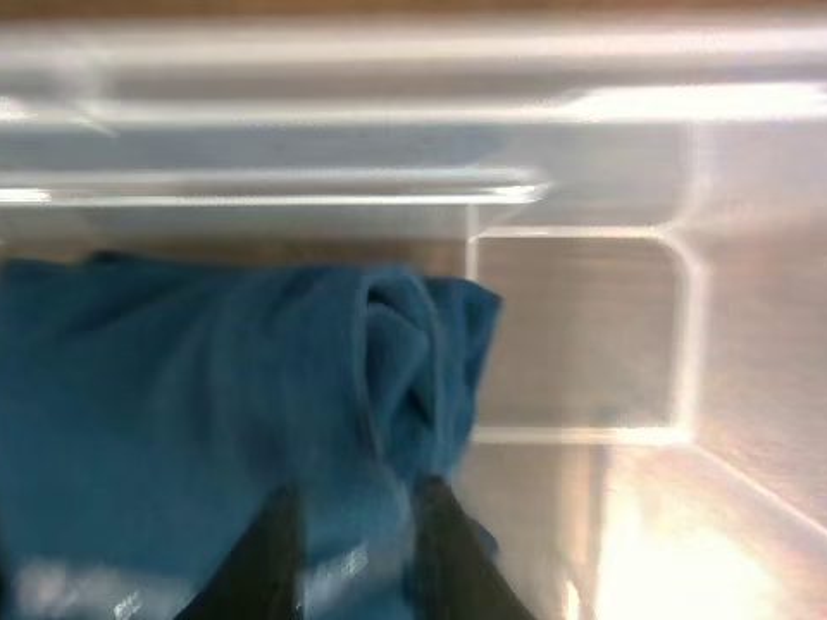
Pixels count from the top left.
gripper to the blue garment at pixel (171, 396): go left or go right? Left
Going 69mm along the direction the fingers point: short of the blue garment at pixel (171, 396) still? No
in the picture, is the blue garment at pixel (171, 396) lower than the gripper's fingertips No
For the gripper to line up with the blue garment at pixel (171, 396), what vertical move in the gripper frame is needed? 4mm up
